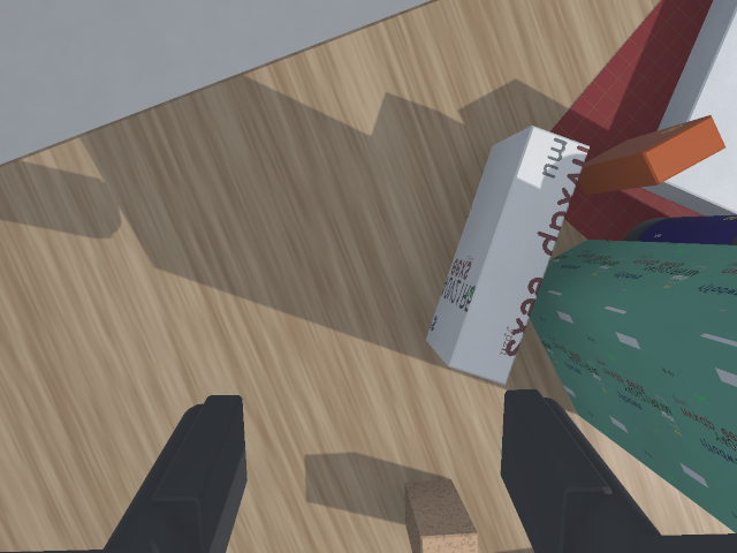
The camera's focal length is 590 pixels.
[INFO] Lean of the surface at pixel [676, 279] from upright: 0 degrees
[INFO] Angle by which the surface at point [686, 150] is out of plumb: 90 degrees
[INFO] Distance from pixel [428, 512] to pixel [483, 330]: 95 millimeters
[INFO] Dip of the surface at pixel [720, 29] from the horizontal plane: 89 degrees
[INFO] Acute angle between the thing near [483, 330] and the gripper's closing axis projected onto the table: 71 degrees
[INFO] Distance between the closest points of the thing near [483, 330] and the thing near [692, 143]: 18 millimeters
